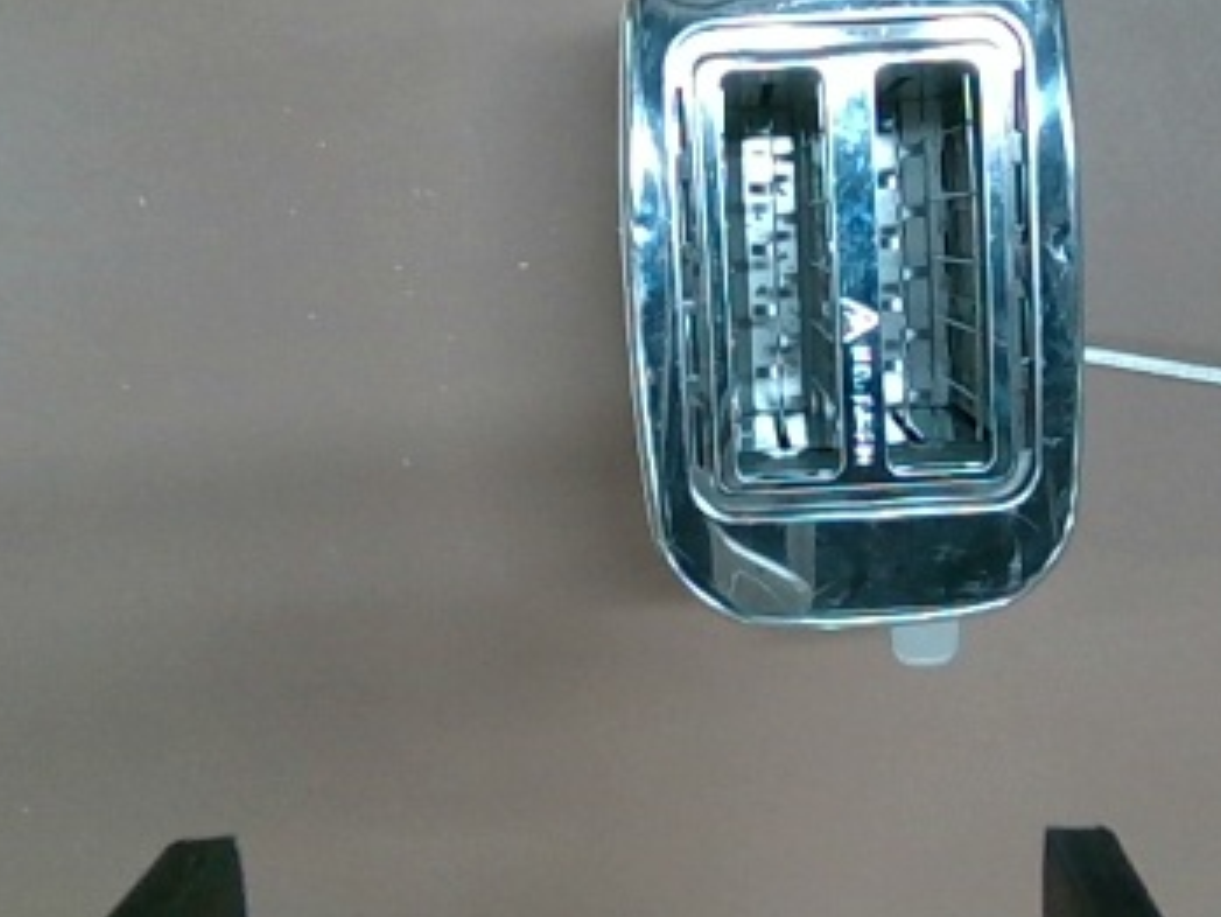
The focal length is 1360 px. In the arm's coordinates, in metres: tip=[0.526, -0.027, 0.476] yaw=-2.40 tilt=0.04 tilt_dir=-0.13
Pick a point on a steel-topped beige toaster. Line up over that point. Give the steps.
Steel-topped beige toaster: pixel (855, 306)
Where the gripper would land: (718, 459)
Gap right in the image ≈ 0.047 m
Gap up in the image ≈ 0.052 m
Image right, in the arm's axes = (cos(yaw), sin(yaw)) = (cos(-2.40), sin(-2.40)) = (-0.737, -0.675)
Image up, in the arm's axes = (-sin(yaw), cos(yaw)) = (0.675, -0.737)
Move = gap right * image right + gap up * image up = 0.047 * (-0.737, -0.675) + 0.052 * (0.675, -0.737) = (0.000, -0.070) m
Target = tip + move = (0.526, -0.027) + (0.000, -0.070) = (0.526, -0.097) m
Distance to move = sqrt(0.000^2 + (-0.070)^2) = 0.070 m
Already lined up (within 0.02 m)? 0.070 >= 0.02, so no
